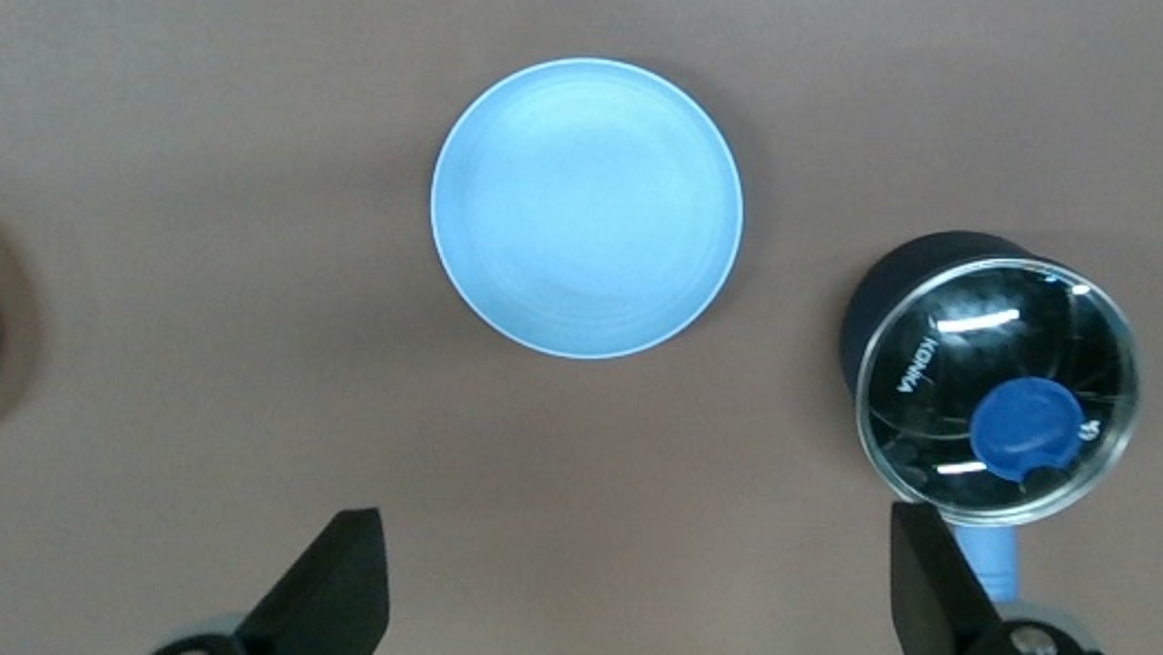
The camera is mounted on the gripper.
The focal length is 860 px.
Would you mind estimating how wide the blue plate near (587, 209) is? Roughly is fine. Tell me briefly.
The width across the blue plate near (587, 209) works out to 20 centimeters.
